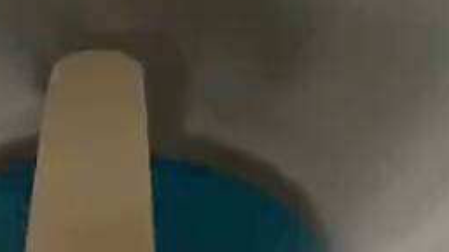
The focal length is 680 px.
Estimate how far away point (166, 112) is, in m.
0.271
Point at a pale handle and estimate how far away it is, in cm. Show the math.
Pixel: (86, 235)
Opposite edges: (27, 231), (154, 231)
Apparent size = 154 − 27 = 127 px
Real size ≈ 3.4 cm
Distance = focal length × real size / apparent size = 680 × 3.4 / 127 = 18.2 cm
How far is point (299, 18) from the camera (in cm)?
24.5
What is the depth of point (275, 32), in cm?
24.8
